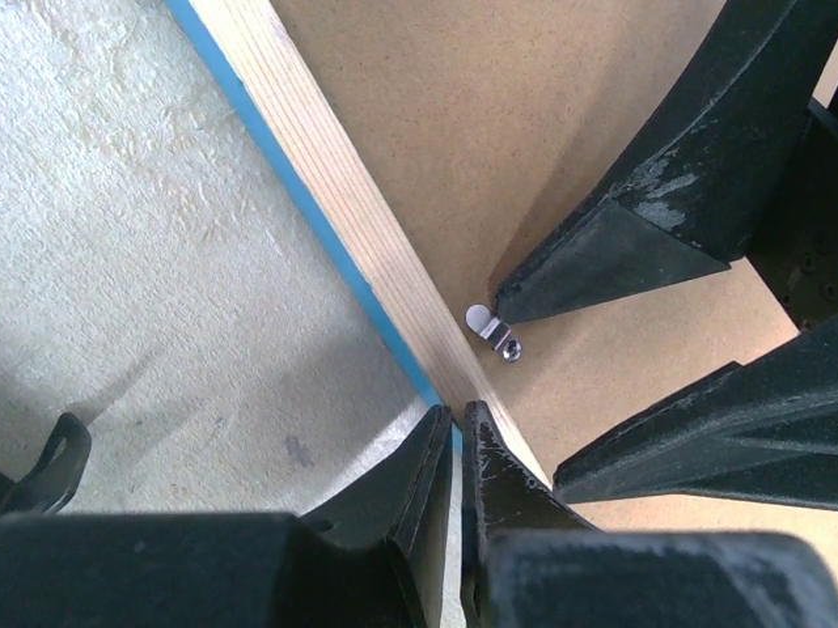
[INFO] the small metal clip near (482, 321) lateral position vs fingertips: right: 0.6 centimeters
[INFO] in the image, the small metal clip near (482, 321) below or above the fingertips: above
